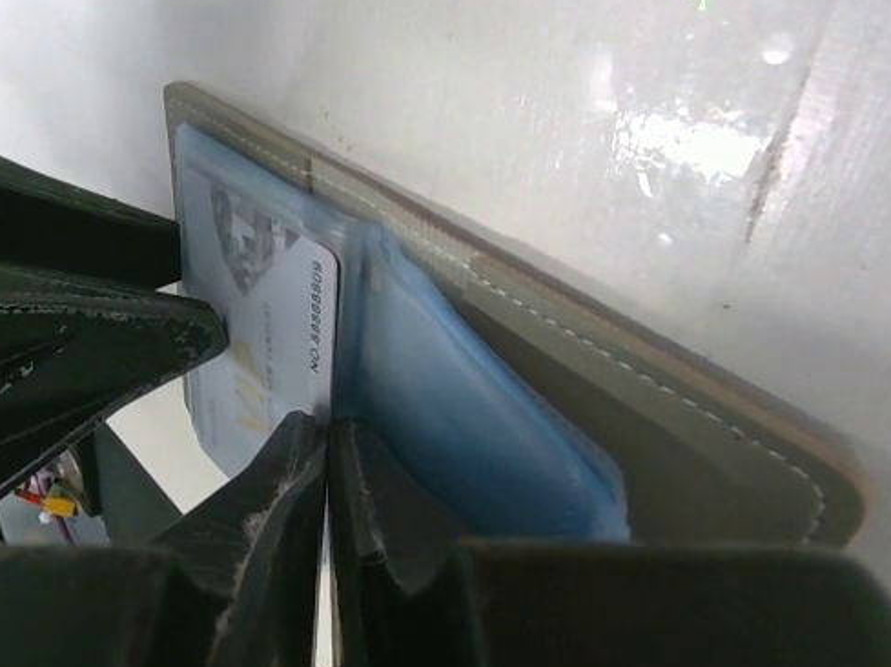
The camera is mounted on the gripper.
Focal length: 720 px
Question: What's the approach distance from the fingertips to the silvery-grey card at (281, 334)? Measure in millimeters.
Answer: around 13 millimetres

Question: How close are the fingertips to the holder at (673, 418), distance-wise? Measure in millimeters.
Answer: around 73 millimetres

Question: How far is the silvery-grey card at (281, 334) displaced sideways from the gripper fingers? Measure in millimeters.
Answer: left 9 millimetres

